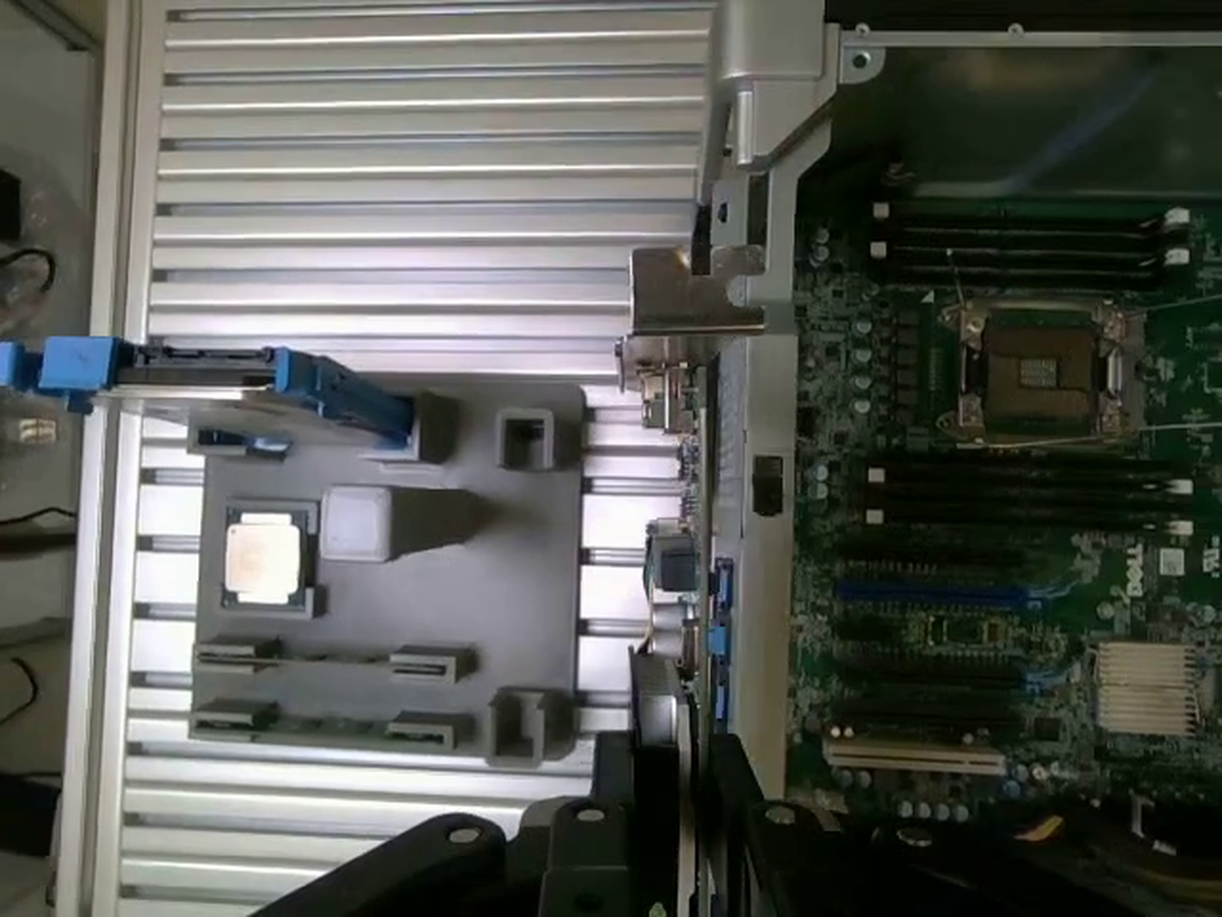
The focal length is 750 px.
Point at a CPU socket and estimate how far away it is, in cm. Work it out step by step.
Location: (1045, 367)
Opposite edges: (959, 372), (1133, 372)
Apparent size = 1133 - 959 = 174 px
Actual size ~ 8.5 cm
Depth = focal length * actual size / apparent size = 750 * 8.5 / 174 = 36.6 cm
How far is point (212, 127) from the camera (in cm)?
45.3
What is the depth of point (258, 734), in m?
0.40
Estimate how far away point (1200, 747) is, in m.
0.37
